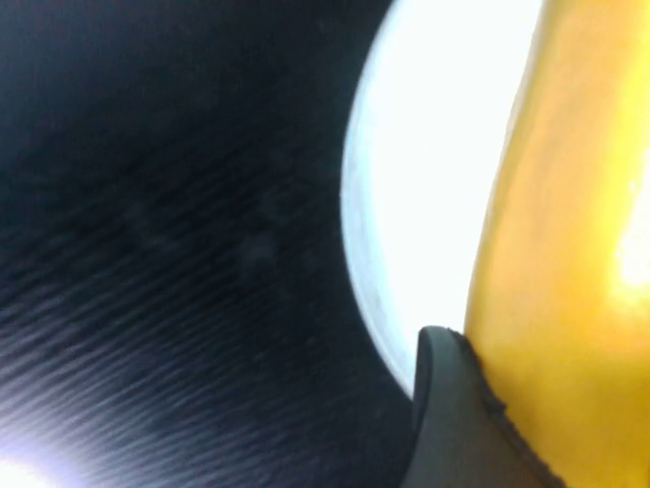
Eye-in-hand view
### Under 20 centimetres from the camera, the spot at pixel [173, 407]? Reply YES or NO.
NO.

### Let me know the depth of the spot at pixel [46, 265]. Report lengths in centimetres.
~23.8 centimetres.

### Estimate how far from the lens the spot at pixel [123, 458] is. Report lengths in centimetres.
~25.1 centimetres.

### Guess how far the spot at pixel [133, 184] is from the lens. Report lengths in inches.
~8.9 inches.

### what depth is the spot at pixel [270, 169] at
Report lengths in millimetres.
~218 millimetres.

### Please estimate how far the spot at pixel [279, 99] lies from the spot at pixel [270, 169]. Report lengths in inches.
~1.0 inches.

